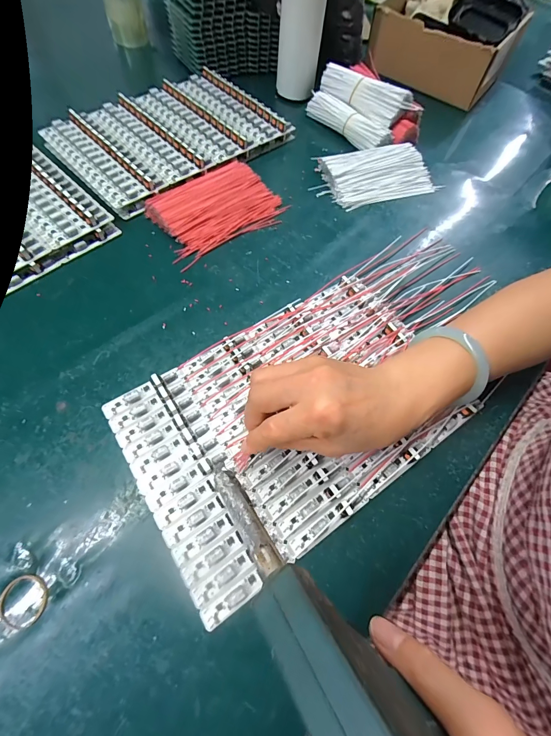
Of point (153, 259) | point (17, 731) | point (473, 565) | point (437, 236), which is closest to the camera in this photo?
point (17, 731)

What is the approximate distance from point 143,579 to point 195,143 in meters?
0.500

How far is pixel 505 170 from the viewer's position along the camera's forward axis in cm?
49.2

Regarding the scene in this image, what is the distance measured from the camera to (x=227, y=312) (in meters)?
0.344

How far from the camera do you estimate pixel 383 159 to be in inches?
18.00

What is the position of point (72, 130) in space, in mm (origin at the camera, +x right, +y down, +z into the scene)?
(-267, -311, 423)

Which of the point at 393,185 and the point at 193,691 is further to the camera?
the point at 393,185

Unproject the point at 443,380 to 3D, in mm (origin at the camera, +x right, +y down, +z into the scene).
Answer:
(124, 9, 237)

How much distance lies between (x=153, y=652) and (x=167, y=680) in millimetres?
18

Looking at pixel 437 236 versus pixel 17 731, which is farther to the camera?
pixel 437 236

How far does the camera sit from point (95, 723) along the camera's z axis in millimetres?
198

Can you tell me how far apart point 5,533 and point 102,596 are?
0.291 feet

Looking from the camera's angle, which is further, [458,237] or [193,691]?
[458,237]

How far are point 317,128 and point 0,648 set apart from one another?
692 mm

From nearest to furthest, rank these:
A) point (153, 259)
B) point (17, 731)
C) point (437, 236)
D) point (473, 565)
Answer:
point (17, 731) < point (473, 565) < point (153, 259) < point (437, 236)

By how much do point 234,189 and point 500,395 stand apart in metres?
0.380

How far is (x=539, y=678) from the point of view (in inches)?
11.10

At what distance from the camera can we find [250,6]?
1.562 ft

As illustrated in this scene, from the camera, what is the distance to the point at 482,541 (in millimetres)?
304

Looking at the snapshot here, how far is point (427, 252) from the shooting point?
0.402 metres

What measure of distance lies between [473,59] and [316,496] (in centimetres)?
70.8

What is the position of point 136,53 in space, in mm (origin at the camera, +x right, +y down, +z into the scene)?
(-243, -550, 564)

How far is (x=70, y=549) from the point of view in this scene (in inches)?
9.36
